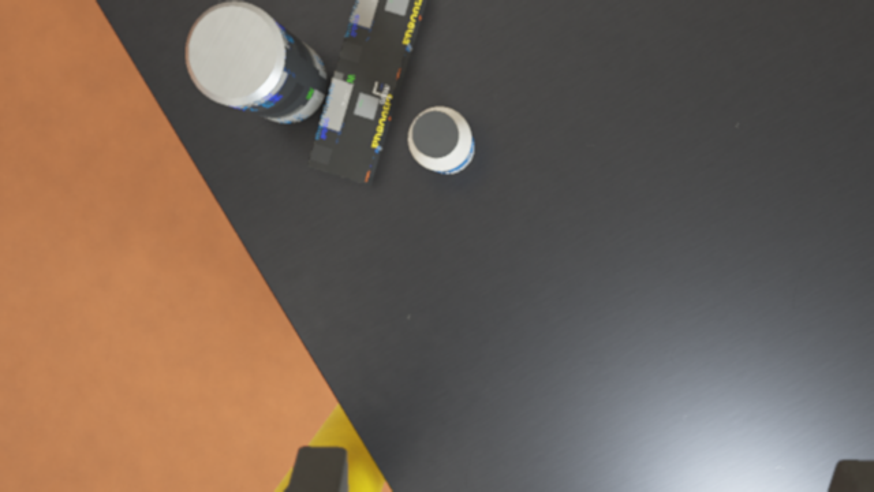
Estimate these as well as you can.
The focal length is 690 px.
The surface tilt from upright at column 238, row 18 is 90°.
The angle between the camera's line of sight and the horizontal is 84°.
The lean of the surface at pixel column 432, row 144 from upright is 90°.
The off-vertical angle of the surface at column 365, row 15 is 90°.
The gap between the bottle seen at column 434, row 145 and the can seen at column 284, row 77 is 0.086 metres.
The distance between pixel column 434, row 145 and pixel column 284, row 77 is 0.111 metres.
